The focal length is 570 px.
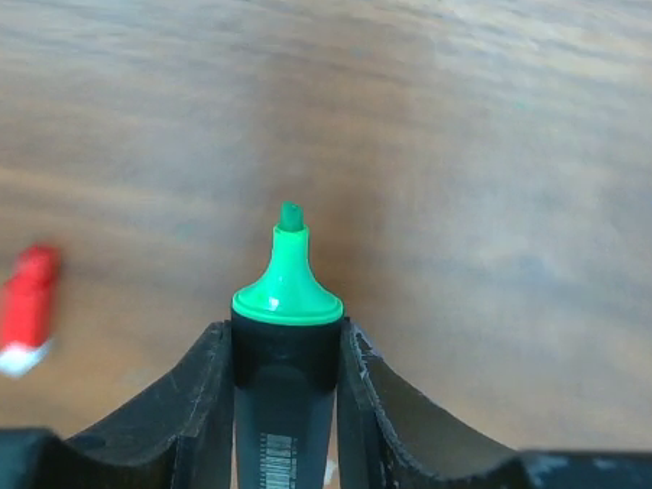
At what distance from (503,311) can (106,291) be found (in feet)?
0.408

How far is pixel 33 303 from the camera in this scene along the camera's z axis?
0.554 feet

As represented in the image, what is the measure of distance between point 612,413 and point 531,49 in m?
0.115

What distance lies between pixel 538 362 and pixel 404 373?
4.1cm

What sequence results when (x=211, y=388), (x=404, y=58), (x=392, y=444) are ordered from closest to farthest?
(x=392, y=444) → (x=211, y=388) → (x=404, y=58)

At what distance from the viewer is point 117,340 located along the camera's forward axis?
18.4 centimetres

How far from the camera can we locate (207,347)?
12.0cm

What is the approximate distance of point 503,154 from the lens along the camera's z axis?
15.9cm

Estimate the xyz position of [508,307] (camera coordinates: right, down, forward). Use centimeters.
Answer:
(5.4, 1.9, 17.3)

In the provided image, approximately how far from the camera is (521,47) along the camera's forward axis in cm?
15.0

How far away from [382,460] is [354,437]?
2.1 centimetres

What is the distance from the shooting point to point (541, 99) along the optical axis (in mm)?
154

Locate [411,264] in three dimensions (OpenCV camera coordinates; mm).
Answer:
(25, 6, 170)

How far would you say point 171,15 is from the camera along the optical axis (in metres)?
0.151

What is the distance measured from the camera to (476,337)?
0.177 m

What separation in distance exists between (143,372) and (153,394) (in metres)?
0.102

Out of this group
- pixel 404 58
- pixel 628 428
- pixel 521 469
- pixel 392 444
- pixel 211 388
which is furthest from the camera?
pixel 628 428

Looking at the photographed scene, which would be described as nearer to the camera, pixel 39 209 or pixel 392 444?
pixel 392 444

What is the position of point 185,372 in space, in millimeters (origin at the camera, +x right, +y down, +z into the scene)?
(-26, 24, 104)

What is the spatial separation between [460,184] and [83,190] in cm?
11.1

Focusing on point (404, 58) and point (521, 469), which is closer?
point (521, 469)

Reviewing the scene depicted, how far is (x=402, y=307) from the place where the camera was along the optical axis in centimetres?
17.5

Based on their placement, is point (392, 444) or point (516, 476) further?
point (392, 444)
